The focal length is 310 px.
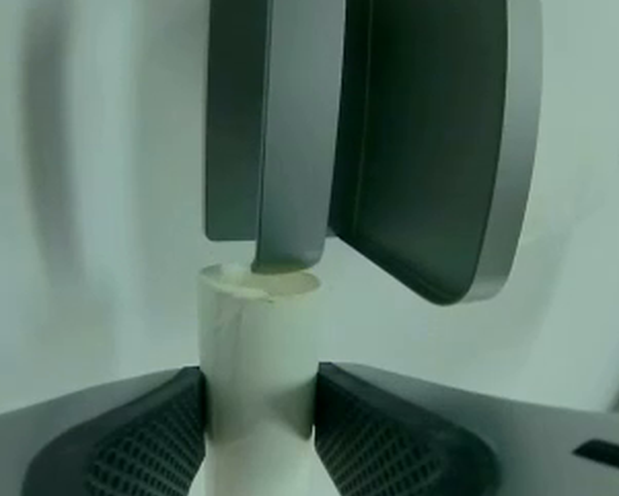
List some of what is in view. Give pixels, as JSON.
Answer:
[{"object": "holder", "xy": [432, 91]}]

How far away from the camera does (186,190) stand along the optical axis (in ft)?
0.45

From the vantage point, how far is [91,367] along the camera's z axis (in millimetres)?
150

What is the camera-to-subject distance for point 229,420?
8.7cm

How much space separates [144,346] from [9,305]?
0.08 metres

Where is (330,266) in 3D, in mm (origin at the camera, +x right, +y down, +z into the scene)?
(12, 11, 188)

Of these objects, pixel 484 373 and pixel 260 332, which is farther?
pixel 484 373

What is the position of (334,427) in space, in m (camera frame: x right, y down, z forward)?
(0.009, 0.053, 0.087)

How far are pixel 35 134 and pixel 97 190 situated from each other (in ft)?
0.13

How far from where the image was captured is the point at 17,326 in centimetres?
12.3

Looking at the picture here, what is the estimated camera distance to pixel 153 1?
101 millimetres

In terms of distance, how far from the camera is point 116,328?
14.8cm

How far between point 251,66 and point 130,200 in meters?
0.09

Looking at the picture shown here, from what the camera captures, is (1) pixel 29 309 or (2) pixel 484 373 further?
(2) pixel 484 373

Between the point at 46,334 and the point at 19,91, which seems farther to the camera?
the point at 46,334

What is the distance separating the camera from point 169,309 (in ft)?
0.52

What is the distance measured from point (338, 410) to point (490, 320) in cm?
26.7

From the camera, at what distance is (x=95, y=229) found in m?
0.13
